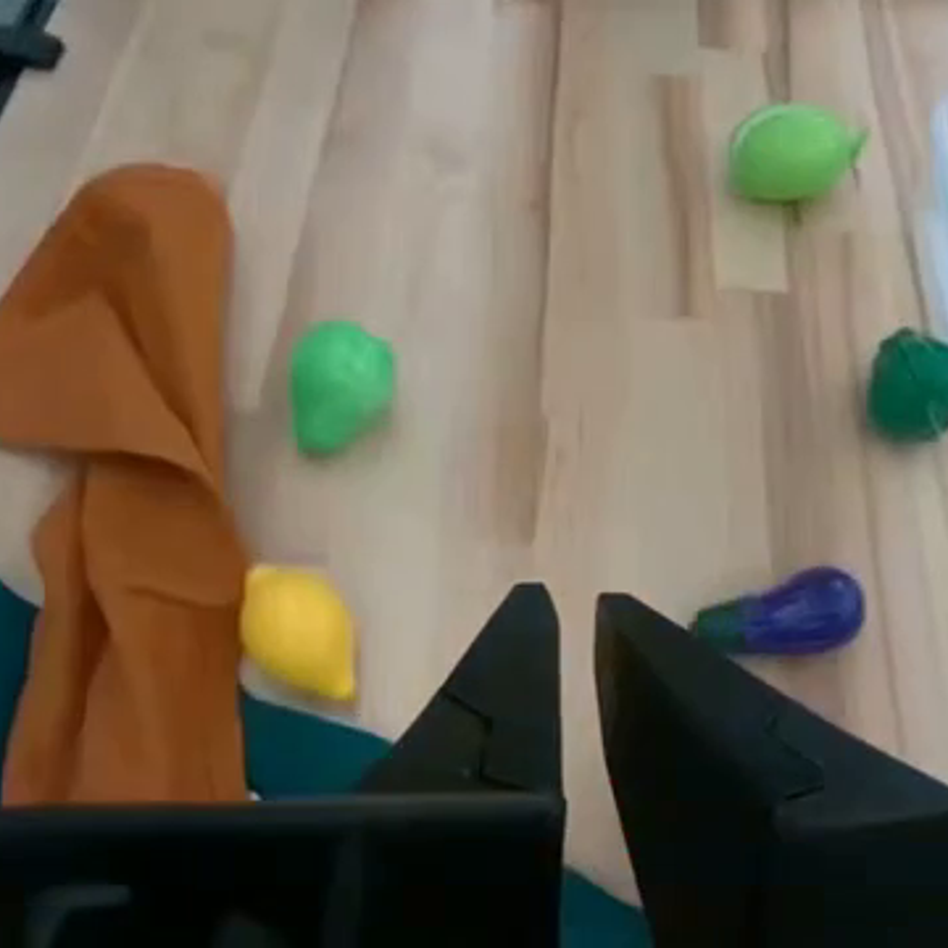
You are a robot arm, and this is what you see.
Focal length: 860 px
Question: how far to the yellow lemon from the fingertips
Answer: The separation between the fingertips and the yellow lemon measures 24 cm.

